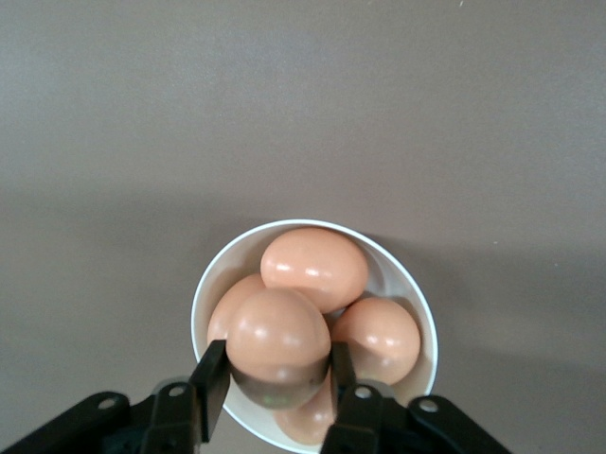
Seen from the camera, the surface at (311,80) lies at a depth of 0.201 m.
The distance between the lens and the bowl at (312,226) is 0.177 m.
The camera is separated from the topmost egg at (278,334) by 0.135 m.
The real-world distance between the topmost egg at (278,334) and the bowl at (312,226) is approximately 0.059 m.
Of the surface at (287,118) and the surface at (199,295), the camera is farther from the surface at (287,118).
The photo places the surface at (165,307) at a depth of 0.244 m.
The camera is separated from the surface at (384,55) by 0.191 m.
